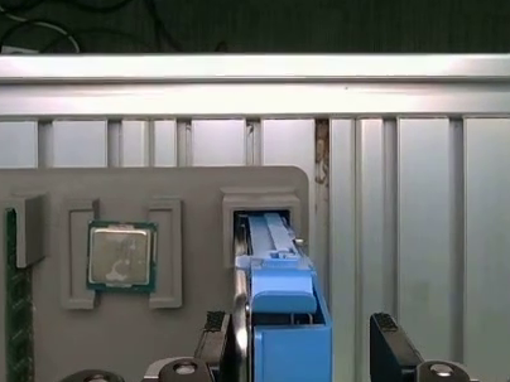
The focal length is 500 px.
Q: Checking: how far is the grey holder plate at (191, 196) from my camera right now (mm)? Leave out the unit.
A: 279
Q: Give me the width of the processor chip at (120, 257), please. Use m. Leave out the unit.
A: 0.037
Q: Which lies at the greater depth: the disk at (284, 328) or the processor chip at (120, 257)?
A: processor chip
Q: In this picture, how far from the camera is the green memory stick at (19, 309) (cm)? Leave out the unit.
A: 26.2
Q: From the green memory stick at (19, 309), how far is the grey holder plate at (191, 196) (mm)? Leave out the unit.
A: 108
